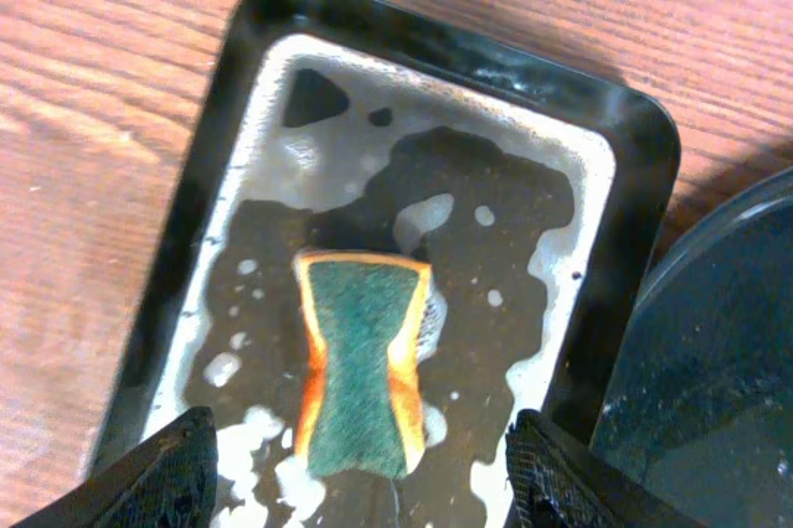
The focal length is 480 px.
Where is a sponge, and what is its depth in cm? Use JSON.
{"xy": [364, 288], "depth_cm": 19.4}
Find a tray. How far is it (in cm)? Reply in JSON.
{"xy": [397, 138], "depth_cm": 22.1}
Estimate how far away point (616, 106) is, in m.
0.20
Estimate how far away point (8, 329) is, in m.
0.22
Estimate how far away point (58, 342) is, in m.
0.22
